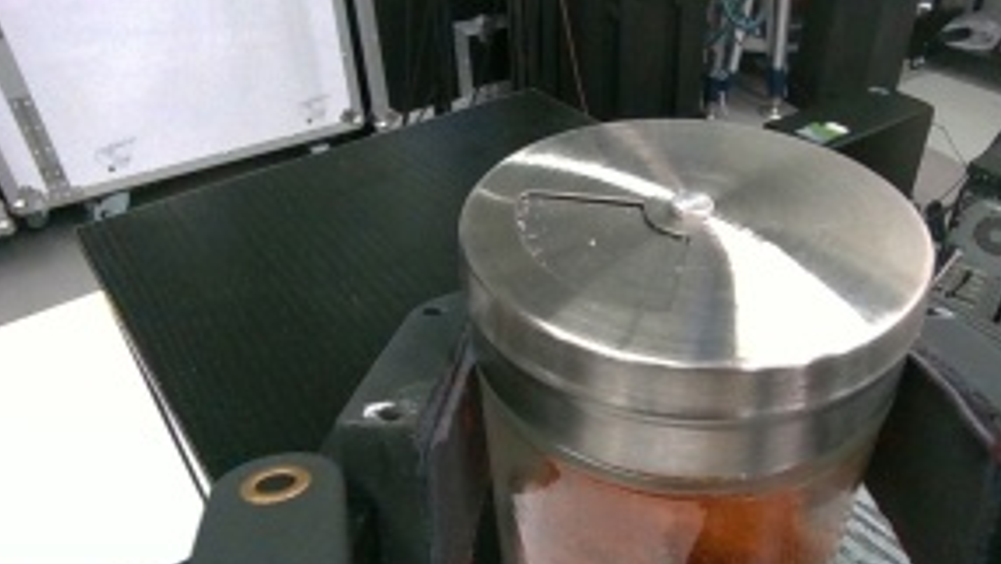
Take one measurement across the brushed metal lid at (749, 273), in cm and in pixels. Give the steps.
Physical span ≈ 4.3 cm
Edge pixels: (467, 273), (929, 273)
Span in the image = 929 − 467 = 462 px
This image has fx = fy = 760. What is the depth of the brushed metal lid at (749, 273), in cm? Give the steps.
Depth = focal length × physical span / span in the image = 760 × 4.3 / 462 = 7.1 cm
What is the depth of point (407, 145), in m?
0.320
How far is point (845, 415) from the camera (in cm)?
6.8
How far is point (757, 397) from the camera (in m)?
0.063
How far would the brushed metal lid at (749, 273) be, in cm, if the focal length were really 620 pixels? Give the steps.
Depth = focal length × physical span / span in the image = 620 × 4.3 / 462 = 5.8 cm
